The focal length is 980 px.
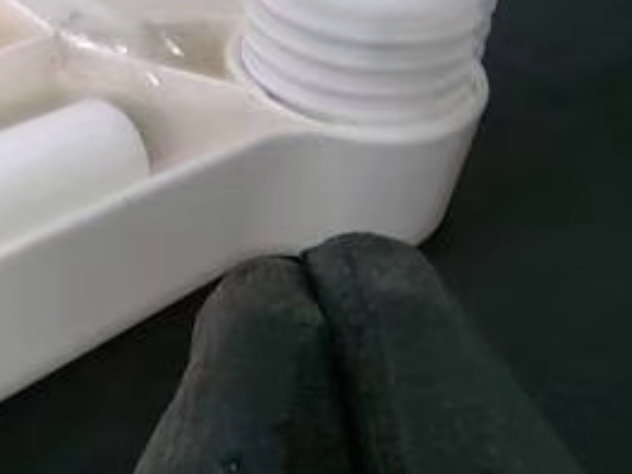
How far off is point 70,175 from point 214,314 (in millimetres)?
121

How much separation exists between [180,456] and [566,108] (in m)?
0.252

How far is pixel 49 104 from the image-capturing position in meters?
0.220

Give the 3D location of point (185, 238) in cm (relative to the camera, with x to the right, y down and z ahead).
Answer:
(-2.7, 0.0, 19.4)

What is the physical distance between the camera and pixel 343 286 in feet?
0.278

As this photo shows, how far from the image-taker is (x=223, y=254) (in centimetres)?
20.9

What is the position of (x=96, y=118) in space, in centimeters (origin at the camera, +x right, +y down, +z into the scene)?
(-4.9, -2.6, 21.0)

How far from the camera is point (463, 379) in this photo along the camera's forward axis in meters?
0.071

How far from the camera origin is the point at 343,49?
0.196 metres

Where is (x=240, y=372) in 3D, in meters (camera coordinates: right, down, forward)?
(-0.006, 0.010, 0.074)

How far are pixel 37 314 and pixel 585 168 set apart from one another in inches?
6.54

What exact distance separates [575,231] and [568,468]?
19.7 centimetres

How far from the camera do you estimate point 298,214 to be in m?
0.216

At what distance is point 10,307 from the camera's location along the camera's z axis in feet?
0.554

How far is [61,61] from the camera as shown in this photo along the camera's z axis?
220 mm

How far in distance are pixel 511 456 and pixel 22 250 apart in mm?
117

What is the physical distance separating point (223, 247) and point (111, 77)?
48mm

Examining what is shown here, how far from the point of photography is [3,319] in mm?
170
